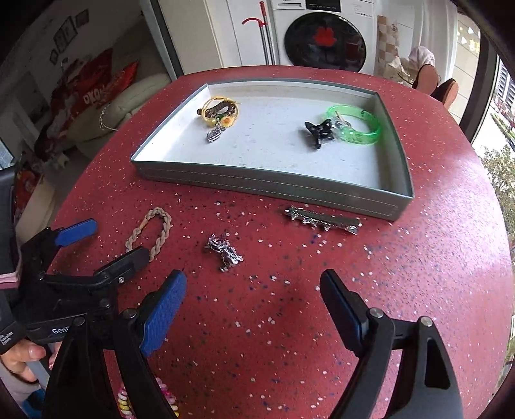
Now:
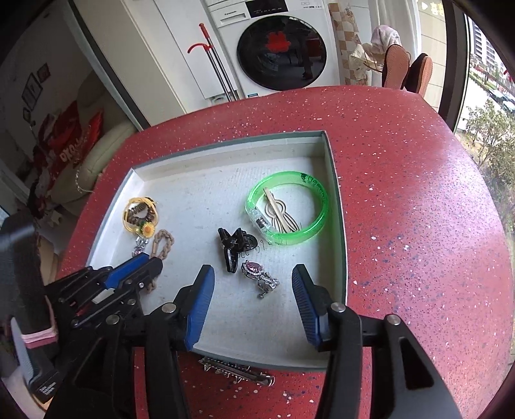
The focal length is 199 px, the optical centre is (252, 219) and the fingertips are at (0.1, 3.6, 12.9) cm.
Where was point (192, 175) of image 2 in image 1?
[267, 98]
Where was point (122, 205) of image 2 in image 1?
[193, 107]
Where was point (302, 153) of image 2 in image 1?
[358, 103]
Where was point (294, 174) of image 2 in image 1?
[356, 110]
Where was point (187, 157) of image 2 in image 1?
[266, 83]
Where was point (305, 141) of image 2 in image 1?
[363, 95]
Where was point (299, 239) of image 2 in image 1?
[364, 140]
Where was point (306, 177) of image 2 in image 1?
[364, 113]
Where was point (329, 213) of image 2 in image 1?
[381, 135]
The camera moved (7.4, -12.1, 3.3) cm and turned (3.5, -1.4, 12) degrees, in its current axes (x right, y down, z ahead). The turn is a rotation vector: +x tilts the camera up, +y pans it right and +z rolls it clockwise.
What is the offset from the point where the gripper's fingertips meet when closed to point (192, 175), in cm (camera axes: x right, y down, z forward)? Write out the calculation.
Match in image 1: (267, 98)
Lens distortion: too large to triangulate
Depth by eye ≈ 25.7 cm
Right of the camera ≈ -8.1 cm
Down from the camera ≈ -6.1 cm
From the fingertips = (right, down, depth) − fingertips = (-8.1, -6.1, 25.7) − (0.1, 3.6, 12.9) = (-8.2, -9.7, 12.8) cm
Between the fingers? no
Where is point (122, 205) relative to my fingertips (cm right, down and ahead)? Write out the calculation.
Match in image 1: (193, 107)
Lens distortion: too large to triangulate
Depth by eye ≈ 25.6 cm
Right of the camera ≈ -19.8 cm
Down from the camera ≈ -2.2 cm
From the fingertips = (right, down, depth) − fingertips = (-19.8, -2.2, 25.6) − (0.1, 3.6, 12.9) = (-19.9, -5.8, 12.7) cm
Between the fingers? no
